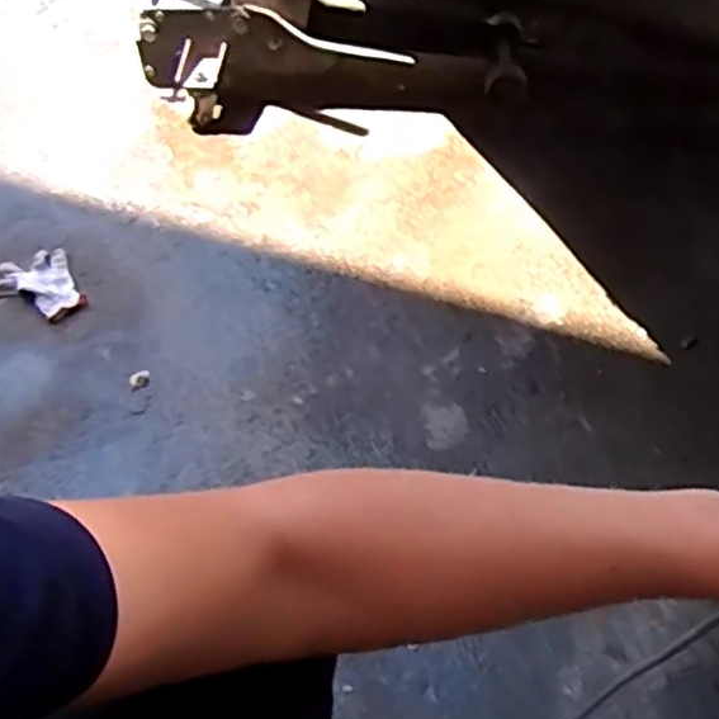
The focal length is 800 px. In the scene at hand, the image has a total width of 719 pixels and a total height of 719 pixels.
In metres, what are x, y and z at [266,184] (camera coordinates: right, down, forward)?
(-0.163, -0.308, 1.411)

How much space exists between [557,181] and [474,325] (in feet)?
1.205

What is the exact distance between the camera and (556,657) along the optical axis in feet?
2.792

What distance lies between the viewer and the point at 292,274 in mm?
1256

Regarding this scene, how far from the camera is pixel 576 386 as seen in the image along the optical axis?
1.085m

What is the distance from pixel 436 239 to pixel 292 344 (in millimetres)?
314

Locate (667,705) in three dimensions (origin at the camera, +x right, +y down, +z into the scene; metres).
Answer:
(0.316, 0.355, 0.813)

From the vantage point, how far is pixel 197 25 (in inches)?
58.87

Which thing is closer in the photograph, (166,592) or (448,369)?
(166,592)

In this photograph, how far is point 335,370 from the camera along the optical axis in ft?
3.618

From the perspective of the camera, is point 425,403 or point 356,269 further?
point 356,269

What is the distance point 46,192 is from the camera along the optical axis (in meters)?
1.447

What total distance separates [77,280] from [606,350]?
0.816 metres

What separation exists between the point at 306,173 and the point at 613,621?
0.910 metres

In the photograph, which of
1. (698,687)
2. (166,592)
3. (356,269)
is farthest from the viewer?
(356,269)

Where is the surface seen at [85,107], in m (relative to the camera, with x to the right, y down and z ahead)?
(-0.677, -0.624, 1.983)

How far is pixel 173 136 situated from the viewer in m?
1.542

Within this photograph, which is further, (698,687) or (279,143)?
(279,143)

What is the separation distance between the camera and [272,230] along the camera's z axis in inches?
52.27

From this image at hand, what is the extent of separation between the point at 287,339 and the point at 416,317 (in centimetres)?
19.3

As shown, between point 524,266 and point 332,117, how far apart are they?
1.721 feet

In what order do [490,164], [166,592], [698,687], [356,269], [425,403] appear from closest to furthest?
1. [166,592]
2. [698,687]
3. [425,403]
4. [356,269]
5. [490,164]

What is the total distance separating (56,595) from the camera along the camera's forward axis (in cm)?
28.1
